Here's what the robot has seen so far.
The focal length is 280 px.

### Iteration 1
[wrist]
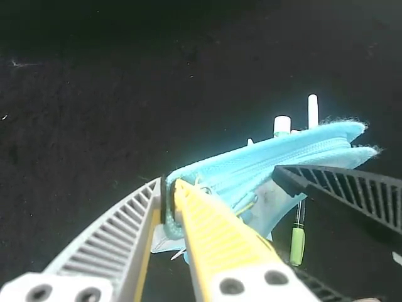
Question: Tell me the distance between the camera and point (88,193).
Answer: 0.315 metres.


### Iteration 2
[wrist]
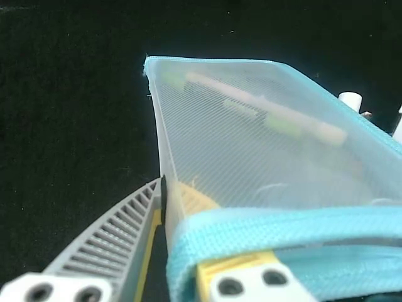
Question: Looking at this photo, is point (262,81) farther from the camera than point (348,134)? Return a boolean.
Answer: True

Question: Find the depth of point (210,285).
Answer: 0.070 metres.

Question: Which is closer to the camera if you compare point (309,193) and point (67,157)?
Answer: Point (309,193).


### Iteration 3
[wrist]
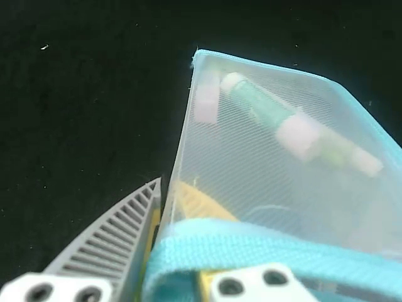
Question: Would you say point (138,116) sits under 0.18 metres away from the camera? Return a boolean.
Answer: False

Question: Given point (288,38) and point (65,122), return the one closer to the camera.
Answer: Point (65,122).


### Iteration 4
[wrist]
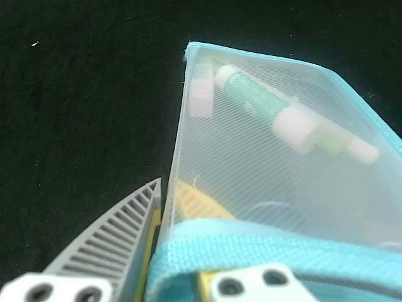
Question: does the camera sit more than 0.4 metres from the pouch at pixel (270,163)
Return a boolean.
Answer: False

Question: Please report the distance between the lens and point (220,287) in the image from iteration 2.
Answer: 0.071 metres.


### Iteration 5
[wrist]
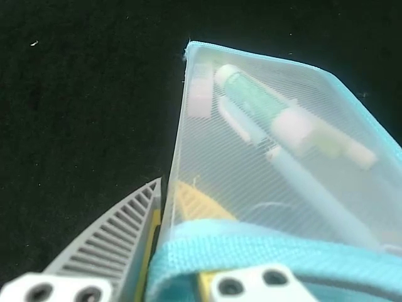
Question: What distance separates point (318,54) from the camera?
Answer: 0.286 metres.

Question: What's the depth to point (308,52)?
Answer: 0.286 metres.

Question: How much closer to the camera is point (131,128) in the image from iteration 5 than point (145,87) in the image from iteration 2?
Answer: 0.051 metres.

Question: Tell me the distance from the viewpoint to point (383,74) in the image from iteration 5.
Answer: 0.289 metres.


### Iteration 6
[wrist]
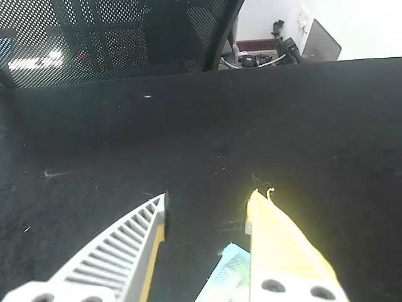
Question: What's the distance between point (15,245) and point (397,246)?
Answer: 0.397 metres.

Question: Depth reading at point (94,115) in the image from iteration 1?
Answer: 0.338 metres.

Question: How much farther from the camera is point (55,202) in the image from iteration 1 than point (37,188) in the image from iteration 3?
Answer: 0.041 metres.

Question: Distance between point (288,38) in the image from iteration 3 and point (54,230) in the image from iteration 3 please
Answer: 0.328 metres.

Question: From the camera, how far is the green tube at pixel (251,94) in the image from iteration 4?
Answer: 0.273 metres.

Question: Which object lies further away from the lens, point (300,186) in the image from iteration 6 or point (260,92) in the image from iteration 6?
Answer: Point (260,92) in the image from iteration 6.

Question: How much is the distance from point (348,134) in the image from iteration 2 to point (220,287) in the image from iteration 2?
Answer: 0.184 metres.

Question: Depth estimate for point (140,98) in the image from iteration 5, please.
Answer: 0.263 metres.

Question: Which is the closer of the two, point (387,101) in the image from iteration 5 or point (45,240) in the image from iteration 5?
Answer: Point (45,240) in the image from iteration 5.

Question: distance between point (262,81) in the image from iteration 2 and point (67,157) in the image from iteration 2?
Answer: 0.208 metres.

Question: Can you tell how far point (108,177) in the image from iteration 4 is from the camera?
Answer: 0.268 metres.

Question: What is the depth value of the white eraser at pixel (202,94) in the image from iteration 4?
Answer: 0.266 metres.

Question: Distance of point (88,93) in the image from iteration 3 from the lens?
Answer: 0.297 metres.

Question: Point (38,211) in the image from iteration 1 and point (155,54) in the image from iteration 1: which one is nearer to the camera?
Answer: Point (38,211) in the image from iteration 1.

